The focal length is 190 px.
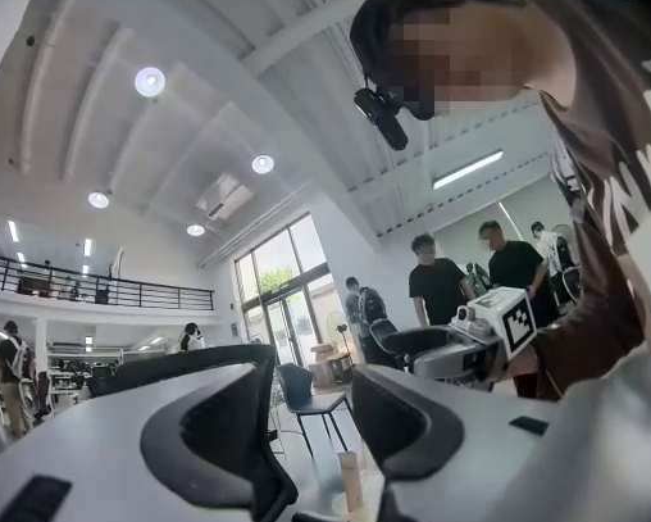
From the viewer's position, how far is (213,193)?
4614mm

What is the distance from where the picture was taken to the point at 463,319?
9.86 inches

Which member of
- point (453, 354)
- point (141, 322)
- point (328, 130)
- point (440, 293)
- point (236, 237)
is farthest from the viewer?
point (236, 237)

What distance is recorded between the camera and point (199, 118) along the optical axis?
11.151 feet

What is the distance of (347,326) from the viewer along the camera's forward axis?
4.168 m

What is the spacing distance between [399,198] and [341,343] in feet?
10.577

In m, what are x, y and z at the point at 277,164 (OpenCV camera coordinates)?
(-1.177, -2.465, 4.578)

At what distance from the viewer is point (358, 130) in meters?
1.736

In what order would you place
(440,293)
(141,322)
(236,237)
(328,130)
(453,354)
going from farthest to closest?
(236,237)
(141,322)
(440,293)
(328,130)
(453,354)

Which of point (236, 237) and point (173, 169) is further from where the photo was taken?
point (236, 237)

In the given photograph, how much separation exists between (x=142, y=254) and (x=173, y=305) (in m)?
1.952

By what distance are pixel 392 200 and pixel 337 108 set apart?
197.1 centimetres

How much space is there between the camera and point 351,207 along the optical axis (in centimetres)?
251.4

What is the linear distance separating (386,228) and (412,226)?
608 millimetres

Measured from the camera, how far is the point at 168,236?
5599 mm

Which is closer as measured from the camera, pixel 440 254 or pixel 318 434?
pixel 318 434

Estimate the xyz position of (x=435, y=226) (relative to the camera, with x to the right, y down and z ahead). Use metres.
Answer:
(2.347, -0.753, 3.915)

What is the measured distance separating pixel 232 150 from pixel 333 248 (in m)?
3.599

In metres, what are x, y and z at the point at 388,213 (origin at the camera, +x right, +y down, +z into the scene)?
(1.171, -0.875, 3.497)

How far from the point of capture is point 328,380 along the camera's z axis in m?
3.780

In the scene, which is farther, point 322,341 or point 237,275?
point 237,275

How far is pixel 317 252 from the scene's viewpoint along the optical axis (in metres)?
5.338

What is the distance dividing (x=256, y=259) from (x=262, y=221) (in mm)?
1398
